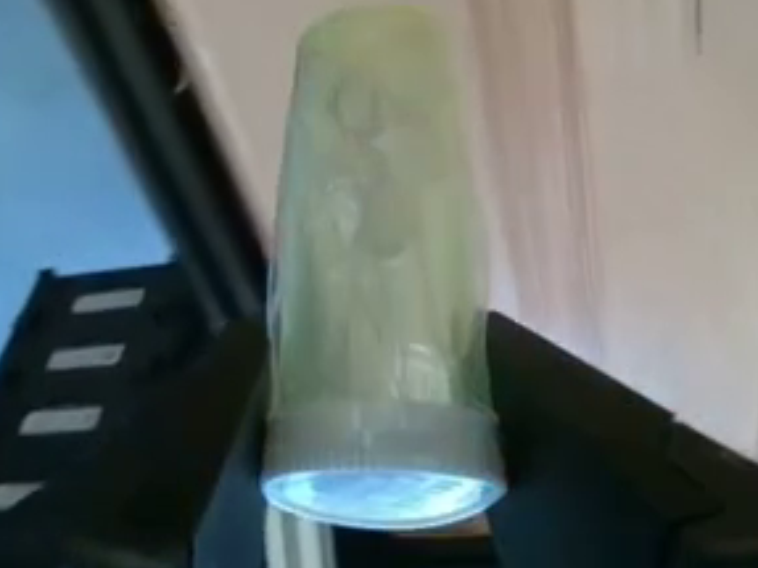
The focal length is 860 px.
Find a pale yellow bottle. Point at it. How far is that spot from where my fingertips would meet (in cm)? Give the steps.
Where the fingertips would meet: pixel (381, 348), depth ≈ 10.9 cm
Pale yellow bottle: pixel (384, 461), depth ≈ 8.4 cm
Ahead = object depth - fingertip depth = 8.4 - 10.9 = -2.5 cm
Right of the fingertips ≈ -0.2 cm
Down from the fingertips ≈ 0.7 cm
Straight-line distance = sqrt(ahead^2 + right^2 + down^2) = sqrt((-2.5)^2 + (-0.2)^2 + 0.7^2) = 2.6 cm
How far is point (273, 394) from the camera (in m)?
0.089
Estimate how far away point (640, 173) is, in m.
0.220
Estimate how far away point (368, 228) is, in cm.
9.7
